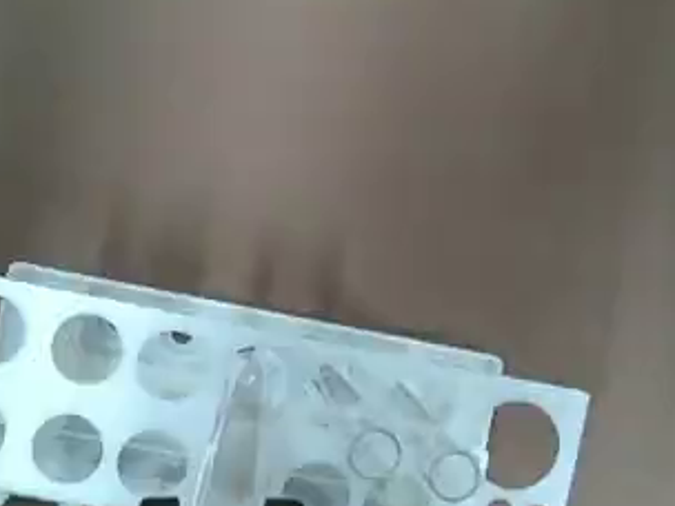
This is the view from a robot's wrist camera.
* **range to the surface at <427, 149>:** 15 inches
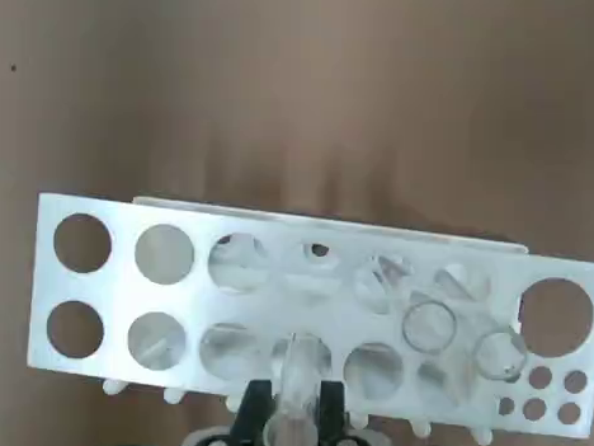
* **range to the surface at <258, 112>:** 11 inches
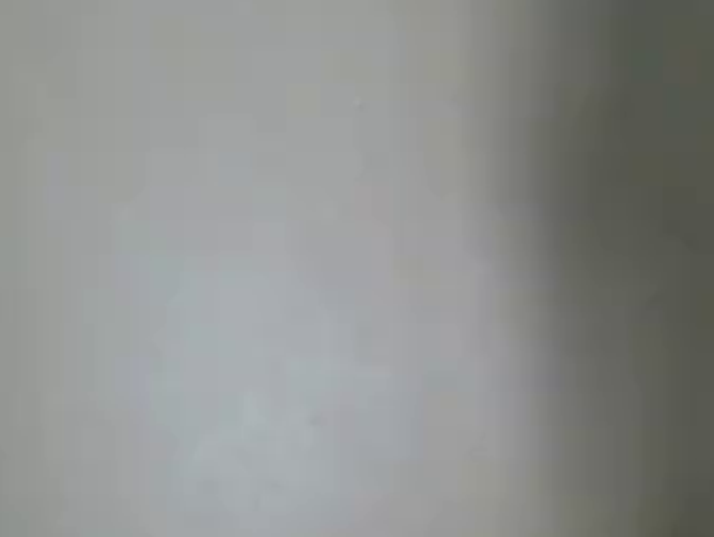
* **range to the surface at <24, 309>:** 25 inches
